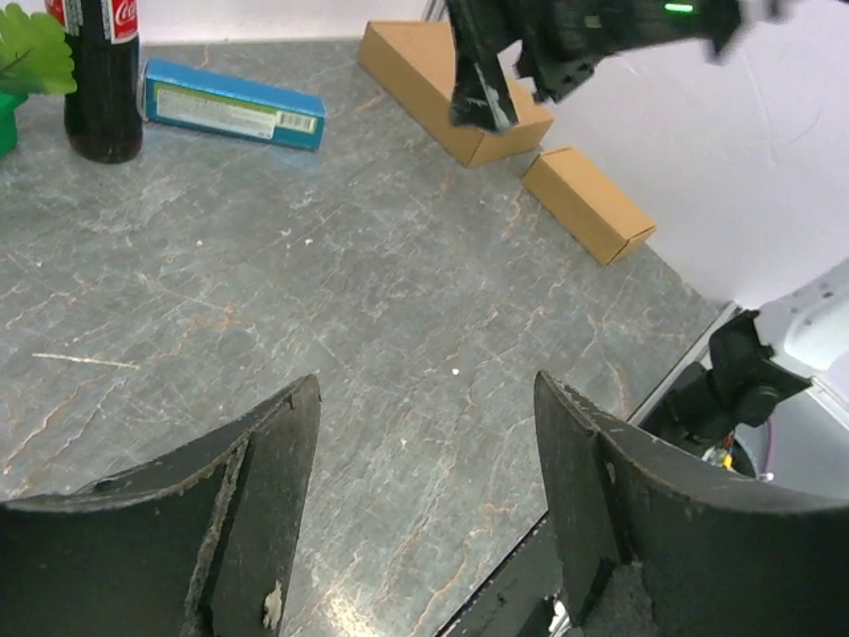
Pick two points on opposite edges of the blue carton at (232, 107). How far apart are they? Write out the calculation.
Actual size ≈ 6.1 cm
Opposite edges: (227, 134), (238, 78)
Apparent size = √((238 - 227)² + (134 - 78)²) = 57 px
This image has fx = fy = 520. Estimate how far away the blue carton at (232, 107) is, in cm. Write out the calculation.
Depth = focal length · actual size / apparent size = 520 · 6.1 / 57 = 55.6 cm
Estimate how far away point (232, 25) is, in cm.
71.8
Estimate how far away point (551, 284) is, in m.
0.66
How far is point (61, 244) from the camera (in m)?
0.43
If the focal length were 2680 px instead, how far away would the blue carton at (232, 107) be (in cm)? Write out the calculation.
Depth = focal length · actual size / apparent size = 2680 · 6.1 / 57 = 286.8 cm
